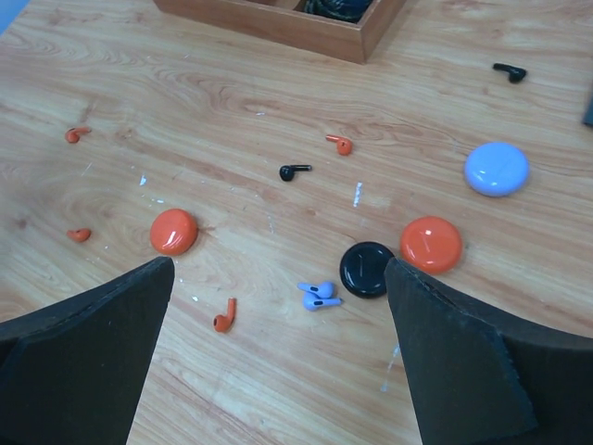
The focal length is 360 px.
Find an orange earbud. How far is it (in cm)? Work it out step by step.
Position in the image: (223, 322)
Endpoints: (218, 331), (234, 298)
Span in the image = √((234 - 218)² + (331 - 298)²) = 37 px
Actual span ≈ 3.3 cm
Distance = focal length × actual span / span in the image = 360 × 3.3 / 37 = 32.1 cm
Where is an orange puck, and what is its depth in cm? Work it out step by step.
Position in the image: (431, 243)
Endpoints: (404, 230), (460, 258)
Span in the image = √((460 - 404)² + (258 - 230)²) = 63 px
Actual span ≈ 4.9 cm
Distance = focal length × actual span / span in the image = 360 × 4.9 / 63 = 28.0 cm
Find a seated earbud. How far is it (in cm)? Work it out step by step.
Position in the image: (324, 291)
Endpoints: (301, 290), (334, 290)
Span in the image = 334 - 301 = 33 px
Actual span ≈ 2.9 cm
Distance = focal length × actual span / span in the image = 360 × 2.9 / 33 = 31.6 cm
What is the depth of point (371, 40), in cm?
39.5
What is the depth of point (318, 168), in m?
0.372
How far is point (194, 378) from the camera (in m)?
0.322
